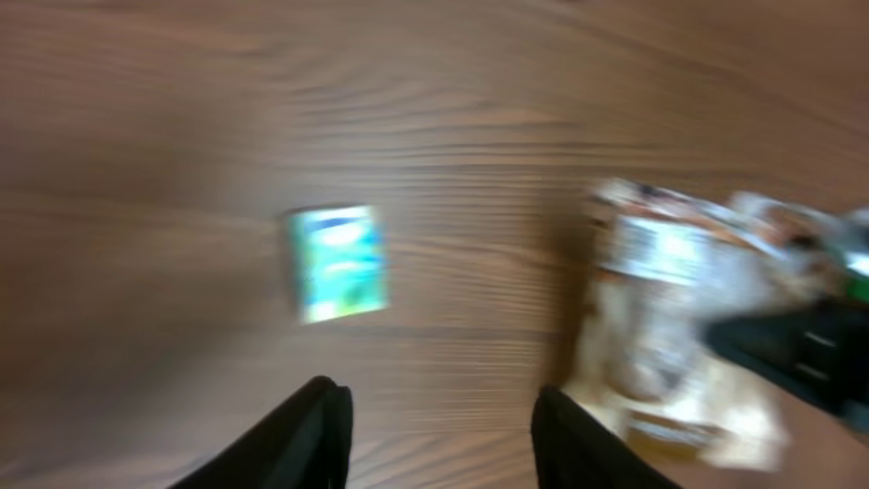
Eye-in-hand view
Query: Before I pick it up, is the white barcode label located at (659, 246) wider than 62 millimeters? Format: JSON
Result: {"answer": false}
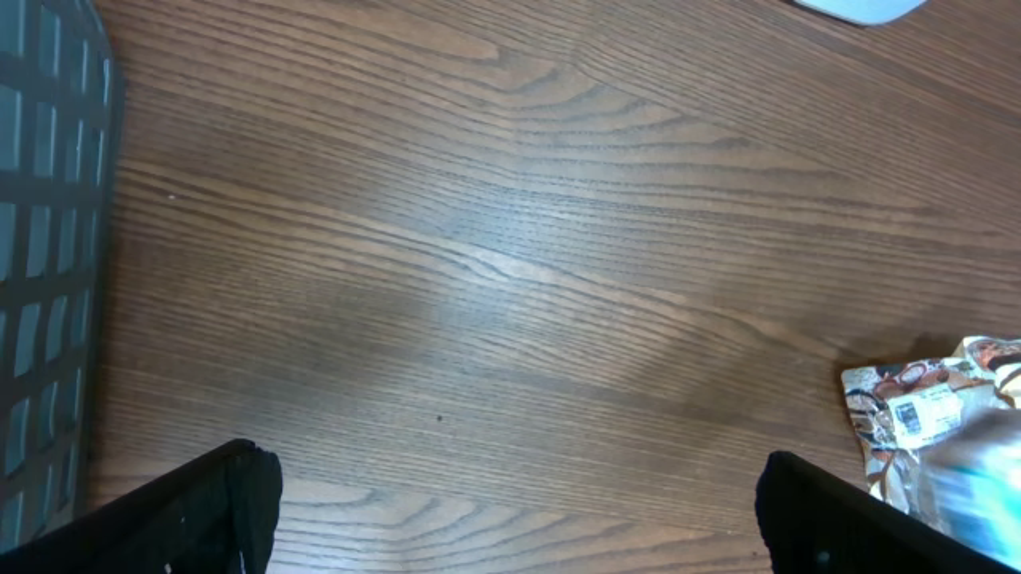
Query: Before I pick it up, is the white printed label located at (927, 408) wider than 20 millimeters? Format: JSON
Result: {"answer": true}
